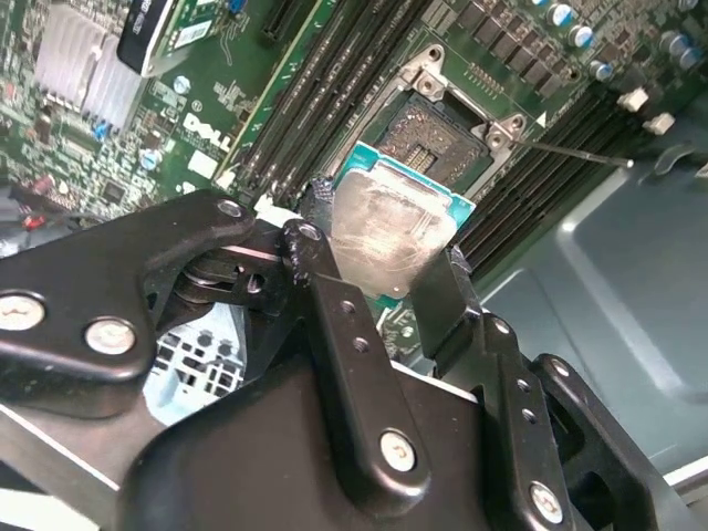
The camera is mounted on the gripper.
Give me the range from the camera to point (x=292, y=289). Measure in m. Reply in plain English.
0.098 metres.
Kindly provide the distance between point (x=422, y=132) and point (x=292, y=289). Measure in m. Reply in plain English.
That's roughly 0.155 metres.
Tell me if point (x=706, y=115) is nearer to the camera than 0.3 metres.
yes
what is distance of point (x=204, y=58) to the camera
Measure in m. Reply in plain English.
Estimated at 0.209 metres.
